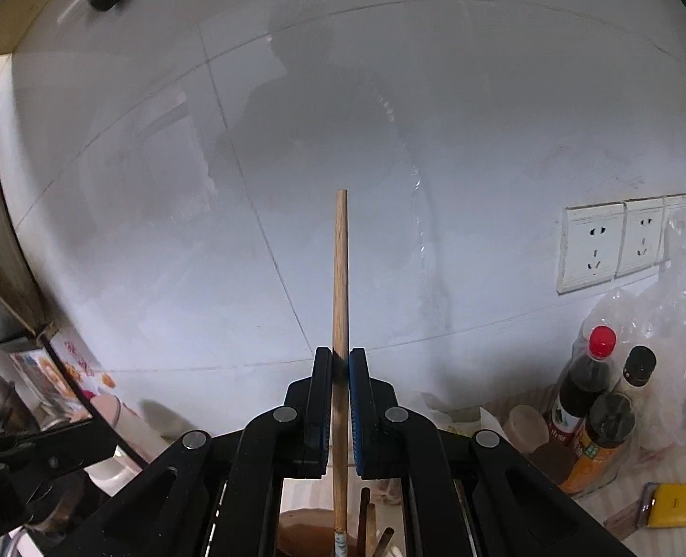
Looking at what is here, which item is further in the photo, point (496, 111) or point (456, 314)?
point (456, 314)

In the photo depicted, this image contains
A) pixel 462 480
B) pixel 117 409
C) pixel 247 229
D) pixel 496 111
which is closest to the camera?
pixel 462 480

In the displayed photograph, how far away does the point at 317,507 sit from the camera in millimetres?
347

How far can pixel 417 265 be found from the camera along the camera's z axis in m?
0.245

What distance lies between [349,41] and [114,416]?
48.9 centimetres

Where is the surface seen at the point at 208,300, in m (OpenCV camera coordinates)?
(-0.137, 0.022, 0.278)

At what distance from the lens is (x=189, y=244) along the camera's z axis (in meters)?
0.248

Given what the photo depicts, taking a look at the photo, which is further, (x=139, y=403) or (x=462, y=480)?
(x=139, y=403)

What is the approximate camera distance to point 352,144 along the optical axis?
20.0 centimetres

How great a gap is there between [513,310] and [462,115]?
19.1 cm

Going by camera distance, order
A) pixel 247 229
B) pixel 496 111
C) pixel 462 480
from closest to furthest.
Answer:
pixel 462 480 < pixel 496 111 < pixel 247 229

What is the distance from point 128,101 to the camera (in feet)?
0.586

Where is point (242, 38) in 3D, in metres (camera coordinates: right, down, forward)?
(-0.076, -0.184, 0.159)

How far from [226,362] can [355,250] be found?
0.208 meters

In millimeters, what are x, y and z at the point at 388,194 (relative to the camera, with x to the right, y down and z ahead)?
(35, -64, 218)

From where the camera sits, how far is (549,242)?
223 mm

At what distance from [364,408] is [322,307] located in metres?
0.189

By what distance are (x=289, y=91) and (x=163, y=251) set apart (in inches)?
7.52

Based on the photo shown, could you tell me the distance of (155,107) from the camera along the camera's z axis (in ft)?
0.604

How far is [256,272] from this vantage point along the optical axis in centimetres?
25.8

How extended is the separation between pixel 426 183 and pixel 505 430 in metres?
0.312

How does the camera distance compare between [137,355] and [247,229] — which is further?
[137,355]

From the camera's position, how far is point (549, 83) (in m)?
0.155
